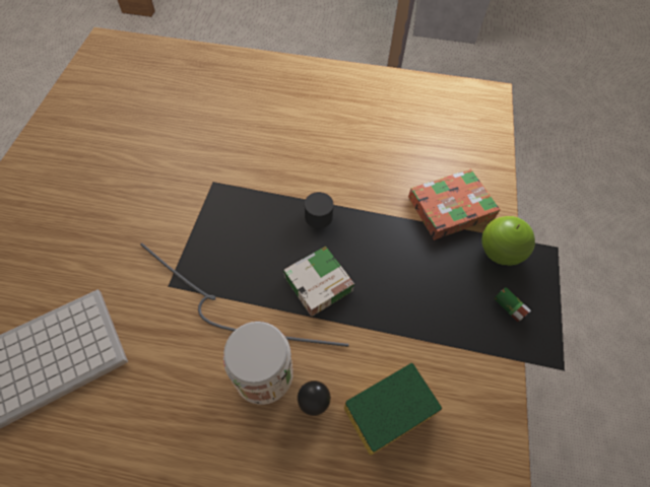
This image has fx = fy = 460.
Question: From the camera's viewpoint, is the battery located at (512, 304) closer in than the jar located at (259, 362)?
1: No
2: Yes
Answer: 1

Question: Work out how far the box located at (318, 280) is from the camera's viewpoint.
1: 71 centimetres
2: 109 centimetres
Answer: 1

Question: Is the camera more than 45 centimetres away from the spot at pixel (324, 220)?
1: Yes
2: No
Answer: 1

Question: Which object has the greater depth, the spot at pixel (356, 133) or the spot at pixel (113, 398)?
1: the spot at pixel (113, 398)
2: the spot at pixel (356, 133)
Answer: 2

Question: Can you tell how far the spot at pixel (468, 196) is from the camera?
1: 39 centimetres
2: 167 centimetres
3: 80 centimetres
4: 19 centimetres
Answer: 3

